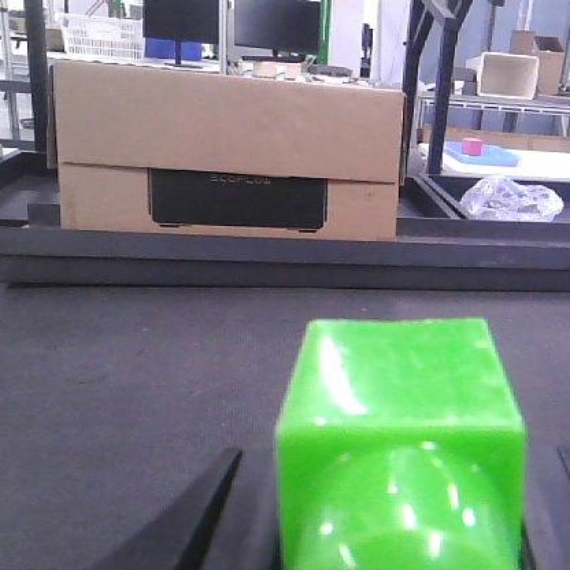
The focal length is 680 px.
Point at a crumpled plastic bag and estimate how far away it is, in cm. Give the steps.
Location: (511, 199)
Endpoints: (462, 197), (563, 203)
Apparent size = sqrt((563 - 462)^2 + (203 - 197)^2) = 101 px
Physical size: about 25.7 cm
Distance from the camera = focal length * physical size / apparent size = 680 * 25.7 / 101 = 173.0 cm
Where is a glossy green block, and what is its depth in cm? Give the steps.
Location: (396, 398)
Endpoints: (279, 489), (523, 487)
Apparent size = sqrt((523 - 279)^2 + (489 - 487)^2) = 244 px
Physical size: about 3.2 cm
Distance from the camera = focal length * physical size / apparent size = 680 * 3.2 / 244 = 8.9 cm
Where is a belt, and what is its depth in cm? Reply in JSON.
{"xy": [103, 372], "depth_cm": 71.5}
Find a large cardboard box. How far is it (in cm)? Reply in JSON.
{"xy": [226, 156], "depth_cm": 91.0}
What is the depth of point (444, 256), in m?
1.00
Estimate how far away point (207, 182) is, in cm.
91.8
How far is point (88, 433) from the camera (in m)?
0.61
